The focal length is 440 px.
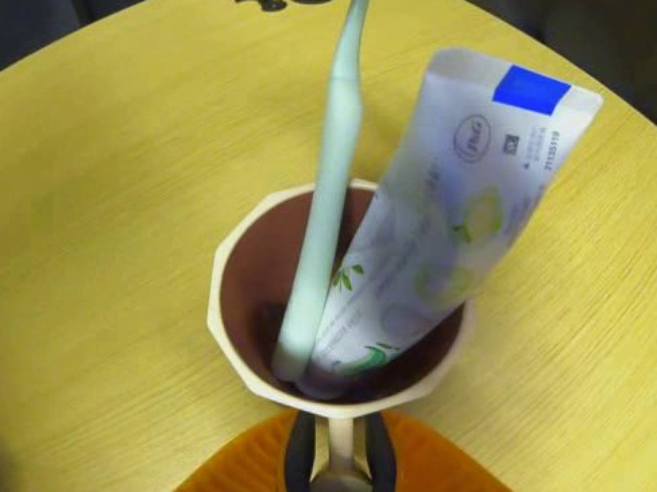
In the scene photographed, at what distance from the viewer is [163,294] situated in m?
0.233

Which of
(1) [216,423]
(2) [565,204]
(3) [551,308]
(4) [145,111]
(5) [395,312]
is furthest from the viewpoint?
(4) [145,111]

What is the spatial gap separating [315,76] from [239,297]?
265 mm

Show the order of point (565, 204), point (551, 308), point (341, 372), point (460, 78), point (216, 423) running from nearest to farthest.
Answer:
point (460, 78), point (341, 372), point (216, 423), point (551, 308), point (565, 204)

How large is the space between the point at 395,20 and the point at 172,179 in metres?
0.287

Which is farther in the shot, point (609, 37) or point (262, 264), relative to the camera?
point (609, 37)

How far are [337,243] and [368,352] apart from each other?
0.038m

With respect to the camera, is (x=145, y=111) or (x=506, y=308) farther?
(x=145, y=111)

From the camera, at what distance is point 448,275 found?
0.312 feet

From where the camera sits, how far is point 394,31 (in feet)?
1.195

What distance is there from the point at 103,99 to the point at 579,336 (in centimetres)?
41.3

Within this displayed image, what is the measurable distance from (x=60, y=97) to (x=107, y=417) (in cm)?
32.3

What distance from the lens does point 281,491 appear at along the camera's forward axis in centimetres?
8.7

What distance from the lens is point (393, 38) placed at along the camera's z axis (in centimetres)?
35.8

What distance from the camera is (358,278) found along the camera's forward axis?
114 millimetres

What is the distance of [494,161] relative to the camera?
75 millimetres

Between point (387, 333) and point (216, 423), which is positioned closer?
point (387, 333)

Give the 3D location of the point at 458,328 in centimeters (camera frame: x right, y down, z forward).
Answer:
(3.4, 2.5, 11.0)

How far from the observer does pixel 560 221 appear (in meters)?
0.251

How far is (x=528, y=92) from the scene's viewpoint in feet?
0.222

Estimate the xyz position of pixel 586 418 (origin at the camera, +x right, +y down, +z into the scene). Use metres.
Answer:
(0.137, 0.109, 0.187)

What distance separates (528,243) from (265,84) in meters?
0.241

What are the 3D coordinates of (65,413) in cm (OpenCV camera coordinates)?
(-14.6, 10.9, 19.3)
